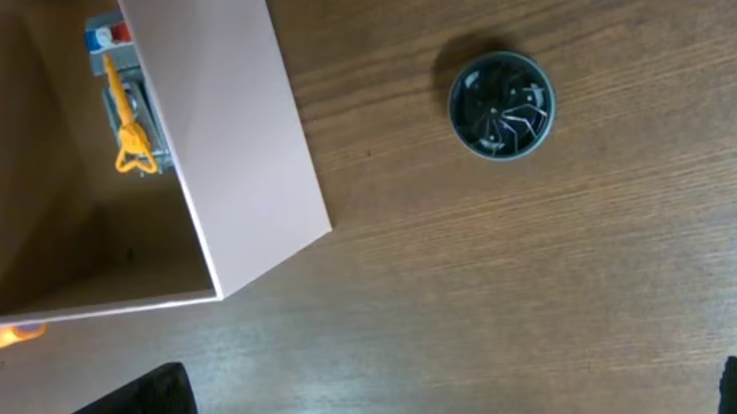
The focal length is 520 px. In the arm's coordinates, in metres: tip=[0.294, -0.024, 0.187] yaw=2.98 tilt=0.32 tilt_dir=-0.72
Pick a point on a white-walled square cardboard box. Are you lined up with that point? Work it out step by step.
White-walled square cardboard box: pixel (72, 240)
Going straight down, the gripper lands at: (545, 175)
Error right in the image ≈ -0.328 m
Error up in the image ≈ -0.066 m
Image right, in the arm's axes = (cos(yaw), sin(yaw)) = (cos(2.98), sin(2.98)) = (-0.987, 0.161)
Image up, in the arm's axes = (-sin(yaw), cos(yaw)) = (-0.161, -0.987)
Move = error right × image right + error up × image up = -0.328 × (-0.987, 0.161) + (-0.066) × (-0.161, -0.987) = (0.334, 0.012) m
New position = tip + move = (0.294, -0.024) + (0.334, 0.012) = (0.628, -0.012) m
Distance to move = √(0.334² + 0.012²) = 0.334 m
Lined up (within 0.02 m)? 0.334 ≥ 0.02, so no
